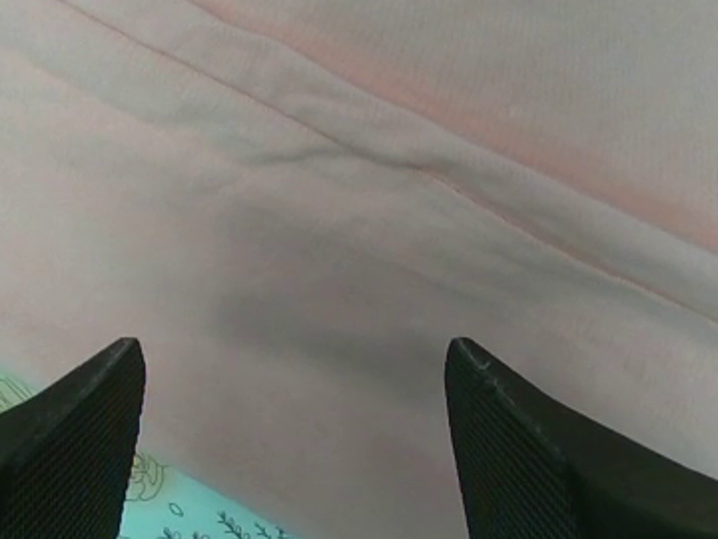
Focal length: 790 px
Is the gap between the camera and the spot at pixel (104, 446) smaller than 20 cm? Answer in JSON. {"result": true}
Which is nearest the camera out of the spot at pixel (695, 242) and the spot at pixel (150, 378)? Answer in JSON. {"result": "spot at pixel (695, 242)"}
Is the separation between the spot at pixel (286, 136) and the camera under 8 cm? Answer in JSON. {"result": false}
